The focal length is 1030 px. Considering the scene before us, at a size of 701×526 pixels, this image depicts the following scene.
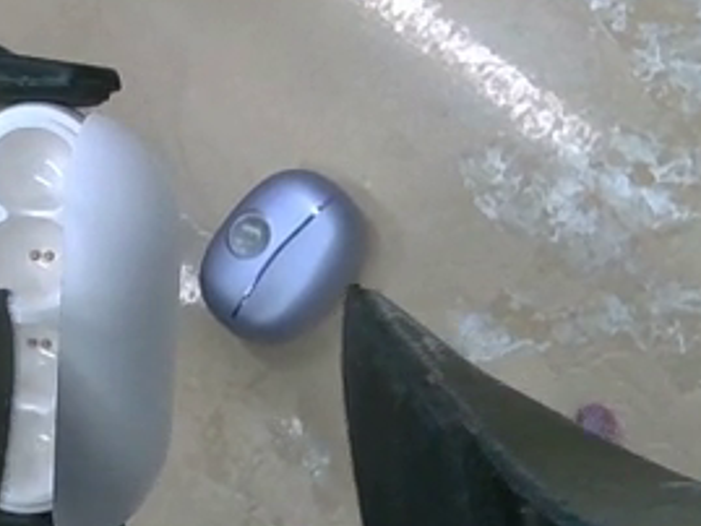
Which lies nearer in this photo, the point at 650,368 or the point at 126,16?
the point at 650,368

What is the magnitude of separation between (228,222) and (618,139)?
0.434 ft

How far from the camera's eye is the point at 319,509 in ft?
1.18

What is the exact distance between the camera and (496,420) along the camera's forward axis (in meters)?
0.10

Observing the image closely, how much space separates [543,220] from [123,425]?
0.707ft

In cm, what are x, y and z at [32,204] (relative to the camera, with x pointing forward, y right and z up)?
(15.5, -5.0, 0.9)

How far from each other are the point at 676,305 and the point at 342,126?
127 mm

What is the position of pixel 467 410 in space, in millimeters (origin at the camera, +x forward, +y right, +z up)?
(100, 11, -14)

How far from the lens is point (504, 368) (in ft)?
1.15

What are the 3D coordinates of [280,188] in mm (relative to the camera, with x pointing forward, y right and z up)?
(354, -25, 26)

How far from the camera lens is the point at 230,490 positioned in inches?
14.63

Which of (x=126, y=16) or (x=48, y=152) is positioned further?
(x=126, y=16)

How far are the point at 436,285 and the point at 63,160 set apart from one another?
21.8 cm

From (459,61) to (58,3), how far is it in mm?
179

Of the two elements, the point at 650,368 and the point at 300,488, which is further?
the point at 300,488

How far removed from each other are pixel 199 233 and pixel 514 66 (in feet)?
0.43

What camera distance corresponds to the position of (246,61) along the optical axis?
395mm

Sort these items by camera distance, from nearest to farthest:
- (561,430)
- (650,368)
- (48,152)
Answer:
(561,430) → (48,152) → (650,368)

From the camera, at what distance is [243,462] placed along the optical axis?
1.218 ft

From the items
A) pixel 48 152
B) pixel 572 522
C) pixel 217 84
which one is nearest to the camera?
pixel 572 522

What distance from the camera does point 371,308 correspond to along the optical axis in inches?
5.25

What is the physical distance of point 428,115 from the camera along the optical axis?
0.37m

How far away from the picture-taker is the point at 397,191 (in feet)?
1.21
